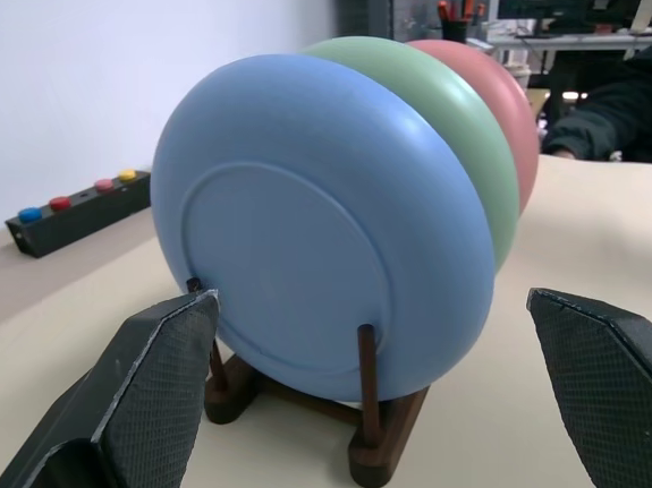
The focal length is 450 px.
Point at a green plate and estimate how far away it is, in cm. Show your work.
Position in the image: (408, 71)
Opposite edges: (357, 37), (518, 215)
Size in pixels = √((518 − 357)² + (215 − 37)²) = 240 px
True size ≈ 12.9 cm
Depth = focal length × true size ÷ size in pixels = 450 × 12.9 ÷ 240 = 24.2 cm
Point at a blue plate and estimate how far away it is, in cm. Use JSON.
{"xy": [307, 195], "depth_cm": 17.7}
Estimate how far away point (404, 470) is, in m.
0.23
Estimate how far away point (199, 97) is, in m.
0.19
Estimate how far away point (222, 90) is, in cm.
18.5
